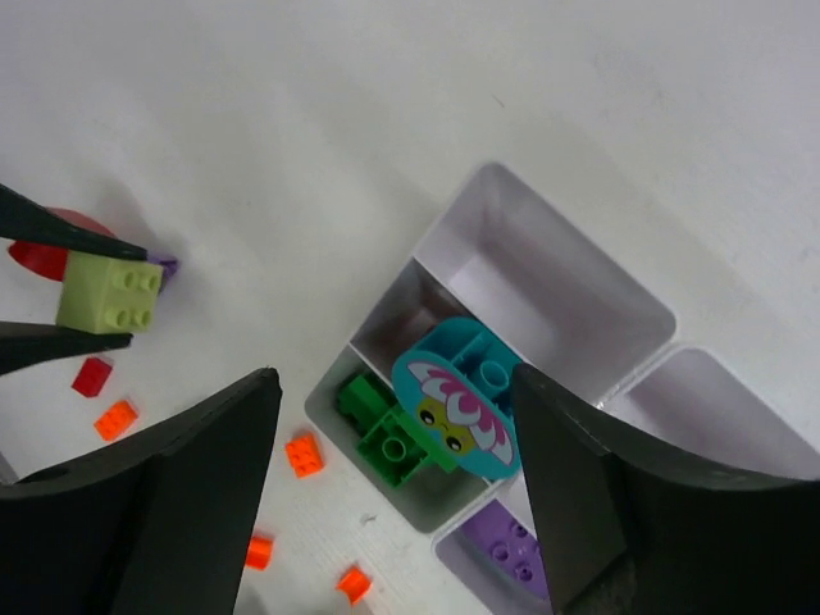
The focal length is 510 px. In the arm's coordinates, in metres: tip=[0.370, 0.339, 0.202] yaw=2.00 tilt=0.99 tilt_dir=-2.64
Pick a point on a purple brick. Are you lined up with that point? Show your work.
Purple brick: at (493, 531)
Going straight down, the gripper lands at: (416, 373)
Error right in the picture ≈ 0.030 m
Error up in the picture ≈ -0.085 m
Picture right, in the arm's axes = (cos(yaw), sin(yaw)) = (cos(2.00), sin(2.00)) = (-0.416, 0.909)
Picture up, in the arm's axes = (-sin(yaw), cos(yaw)) = (-0.909, -0.416)
Move = error right × picture right + error up × picture up = 0.030 × (-0.416, 0.909) + (-0.085) × (-0.909, -0.416) = (0.065, 0.063) m
Target = tip + move = (0.370, 0.339) + (0.065, 0.063) = (0.435, 0.402) m
Distance to move = √(0.065² + 0.063²) = 0.091 m
Lined up (within 0.02 m)? 0.091 ≥ 0.02, so no
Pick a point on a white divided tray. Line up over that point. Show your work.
White divided tray: at (502, 262)
Going straight down, the gripper lands at: (416, 373)
Error right in the picture ≈ 0.041 m
Error up in the picture ≈ 0.066 m
Picture right, in the arm's axes = (cos(yaw), sin(yaw)) = (cos(2.00), sin(2.00)) = (-0.416, 0.909)
Picture up, in the arm's axes = (-sin(yaw), cos(yaw)) = (-0.909, -0.416)
Move = error right × picture right + error up × picture up = 0.041 × (-0.416, 0.909) + 0.066 × (-0.909, -0.416) = (-0.077, 0.010) m
Target = tip + move = (0.370, 0.339) + (-0.077, 0.010) = (0.293, 0.349) m
Distance to move = √((-0.077)² + 0.010²) = 0.078 m
Lined up before moving (within 0.02 m)? 0.078 ≥ 0.02, so no
